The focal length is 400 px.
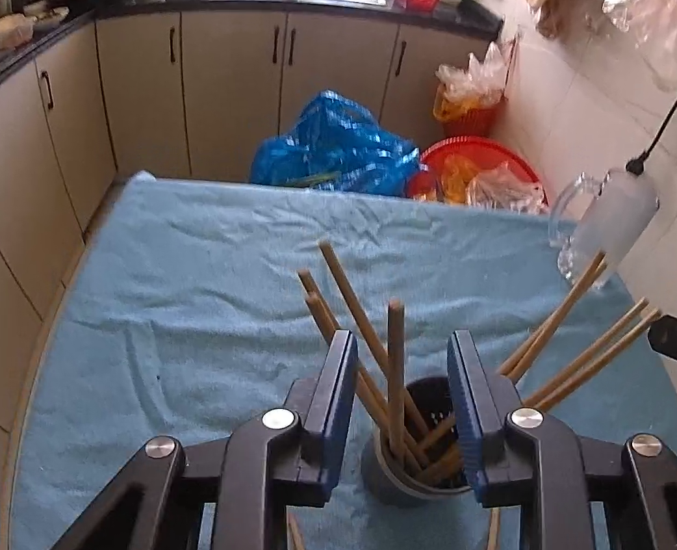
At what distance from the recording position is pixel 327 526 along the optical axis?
0.27m

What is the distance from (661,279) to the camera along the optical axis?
1.679ft

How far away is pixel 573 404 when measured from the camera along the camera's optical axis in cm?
34.9

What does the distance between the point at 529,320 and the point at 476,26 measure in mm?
1130

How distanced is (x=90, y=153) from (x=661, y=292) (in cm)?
174.3

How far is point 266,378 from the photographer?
0.35m

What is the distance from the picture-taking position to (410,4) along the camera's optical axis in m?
1.12

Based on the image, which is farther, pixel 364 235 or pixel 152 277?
pixel 364 235

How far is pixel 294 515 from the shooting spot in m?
0.27

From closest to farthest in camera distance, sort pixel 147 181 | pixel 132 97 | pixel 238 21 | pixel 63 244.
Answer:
pixel 147 181 < pixel 238 21 < pixel 63 244 < pixel 132 97

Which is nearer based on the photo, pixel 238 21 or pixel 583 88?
pixel 583 88

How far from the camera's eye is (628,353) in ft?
1.29

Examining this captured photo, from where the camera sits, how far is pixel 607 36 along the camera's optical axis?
581 millimetres

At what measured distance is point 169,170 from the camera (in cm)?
153.0

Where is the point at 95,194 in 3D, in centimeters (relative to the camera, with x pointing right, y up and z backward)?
(-98.6, 28.9, -136.0)

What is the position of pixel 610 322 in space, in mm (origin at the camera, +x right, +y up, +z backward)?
(342, -69, -423)

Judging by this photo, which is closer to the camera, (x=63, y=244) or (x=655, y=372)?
(x=655, y=372)

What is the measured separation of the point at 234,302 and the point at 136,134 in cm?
135.5

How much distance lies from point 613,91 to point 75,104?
5.139 ft

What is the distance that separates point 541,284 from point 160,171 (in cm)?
154.2

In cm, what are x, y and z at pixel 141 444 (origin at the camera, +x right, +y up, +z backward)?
(-17.1, -14.4, -28.7)

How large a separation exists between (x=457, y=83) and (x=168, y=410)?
1104 mm

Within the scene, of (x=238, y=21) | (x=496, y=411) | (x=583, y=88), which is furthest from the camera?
(x=238, y=21)
